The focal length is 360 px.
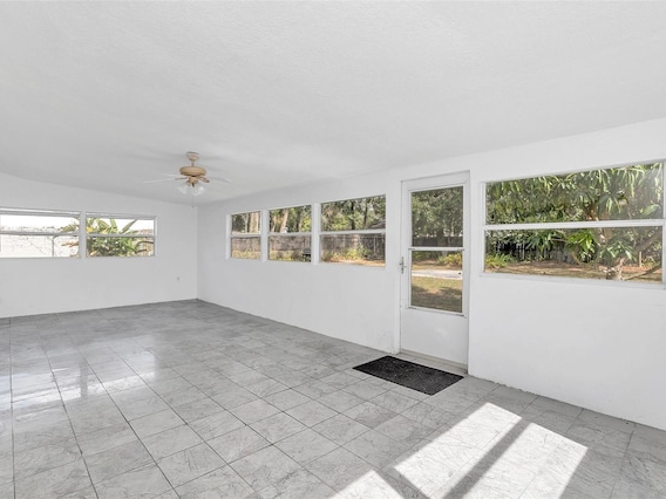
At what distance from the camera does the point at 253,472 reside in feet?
6.90

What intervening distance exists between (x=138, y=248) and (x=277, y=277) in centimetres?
364

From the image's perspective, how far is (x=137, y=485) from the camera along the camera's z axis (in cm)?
196

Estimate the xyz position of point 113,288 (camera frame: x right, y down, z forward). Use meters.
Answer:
(-4.57, 0.82, 7.35)

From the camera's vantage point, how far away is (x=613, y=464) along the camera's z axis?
229 centimetres

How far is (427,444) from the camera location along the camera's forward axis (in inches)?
96.3

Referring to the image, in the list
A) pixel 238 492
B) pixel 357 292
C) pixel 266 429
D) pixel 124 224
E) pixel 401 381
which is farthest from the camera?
pixel 124 224

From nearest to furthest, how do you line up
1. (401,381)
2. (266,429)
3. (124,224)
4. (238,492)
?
1. (238,492)
2. (266,429)
3. (401,381)
4. (124,224)

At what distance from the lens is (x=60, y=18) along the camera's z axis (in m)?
1.86

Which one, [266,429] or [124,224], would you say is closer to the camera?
[266,429]

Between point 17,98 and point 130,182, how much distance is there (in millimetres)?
3224

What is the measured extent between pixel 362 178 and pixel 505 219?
6.39ft

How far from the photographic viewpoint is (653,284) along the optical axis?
284 cm

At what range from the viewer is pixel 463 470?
7.19 feet

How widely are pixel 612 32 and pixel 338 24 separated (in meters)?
1.31

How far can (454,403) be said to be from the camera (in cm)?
310

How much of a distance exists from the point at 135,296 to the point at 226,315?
2.46 meters

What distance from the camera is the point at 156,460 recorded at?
2193mm

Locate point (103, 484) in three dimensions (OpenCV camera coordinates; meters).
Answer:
(-1.27, 1.30, 1.96)

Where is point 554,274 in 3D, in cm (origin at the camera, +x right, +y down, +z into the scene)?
(200, 23, 334)

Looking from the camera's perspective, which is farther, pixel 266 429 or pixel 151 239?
pixel 151 239

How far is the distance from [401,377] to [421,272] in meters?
1.31
